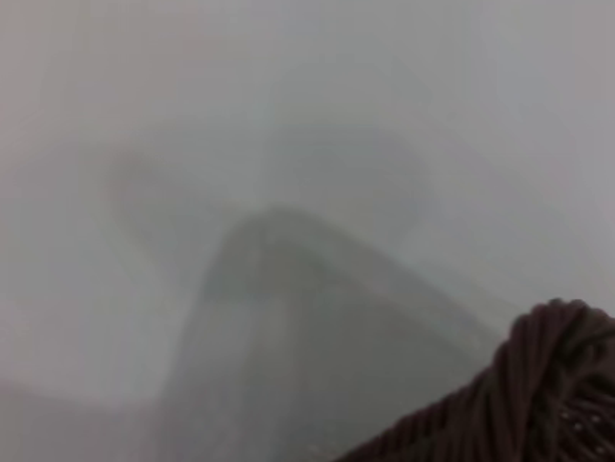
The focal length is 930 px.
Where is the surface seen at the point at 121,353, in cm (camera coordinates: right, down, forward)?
(-4.6, 3.0, 22.8)

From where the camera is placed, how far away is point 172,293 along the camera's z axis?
24.0 cm

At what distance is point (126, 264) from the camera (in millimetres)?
233

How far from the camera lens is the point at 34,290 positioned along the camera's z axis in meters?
0.22

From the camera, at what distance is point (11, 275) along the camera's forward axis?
0.21 metres

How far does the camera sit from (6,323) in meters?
0.21

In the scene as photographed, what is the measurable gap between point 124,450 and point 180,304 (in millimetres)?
40

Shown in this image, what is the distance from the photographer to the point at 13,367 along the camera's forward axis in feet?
0.69

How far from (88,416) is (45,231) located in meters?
0.04

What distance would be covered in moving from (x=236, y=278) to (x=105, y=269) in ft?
0.13

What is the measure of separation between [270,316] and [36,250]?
0.233ft

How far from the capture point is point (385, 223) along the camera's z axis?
29.3 centimetres

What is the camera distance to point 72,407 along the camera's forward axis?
0.712 feet

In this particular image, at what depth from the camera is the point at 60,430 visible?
0.702 ft

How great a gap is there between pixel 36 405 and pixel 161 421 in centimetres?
3.4

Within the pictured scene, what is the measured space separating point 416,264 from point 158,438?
10.9 centimetres

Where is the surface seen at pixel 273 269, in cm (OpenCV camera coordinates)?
(-1.0, 1.1, 26.4)

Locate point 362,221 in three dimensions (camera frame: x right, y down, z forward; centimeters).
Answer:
(1.7, -0.3, 28.7)
